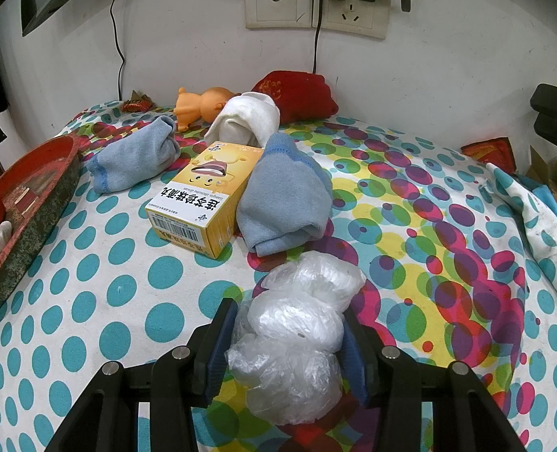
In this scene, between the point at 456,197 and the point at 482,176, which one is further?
the point at 482,176

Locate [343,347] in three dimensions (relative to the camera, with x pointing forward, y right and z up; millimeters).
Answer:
(85, 25, -47)

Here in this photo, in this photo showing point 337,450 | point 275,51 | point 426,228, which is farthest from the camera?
point 275,51

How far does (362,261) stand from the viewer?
0.145 meters

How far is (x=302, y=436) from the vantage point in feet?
0.261

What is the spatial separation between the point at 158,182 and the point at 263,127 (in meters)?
0.106

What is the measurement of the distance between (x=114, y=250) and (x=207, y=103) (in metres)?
0.189

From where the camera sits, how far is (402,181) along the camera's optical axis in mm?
201

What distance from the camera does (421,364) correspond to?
0.218 ft

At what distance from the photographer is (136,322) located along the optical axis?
11.8 centimetres

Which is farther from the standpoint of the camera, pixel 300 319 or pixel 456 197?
pixel 456 197

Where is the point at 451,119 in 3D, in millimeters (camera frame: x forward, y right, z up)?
(233, 215, 139)

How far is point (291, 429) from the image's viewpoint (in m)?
0.083

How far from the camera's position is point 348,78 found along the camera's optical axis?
0.254 meters

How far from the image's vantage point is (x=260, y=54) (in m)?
0.264

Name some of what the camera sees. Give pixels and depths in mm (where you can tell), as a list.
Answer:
- red pouch (296, 93): 241 mm
- dotted bedspread (104, 292): 130 mm
- orange toy (200, 105): 252 mm
- white sock roll (244, 119): 181 mm
- crumpled clear plastic bag (296, 332)

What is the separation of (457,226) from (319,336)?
0.160 metres

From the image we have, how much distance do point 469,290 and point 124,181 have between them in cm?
29.2
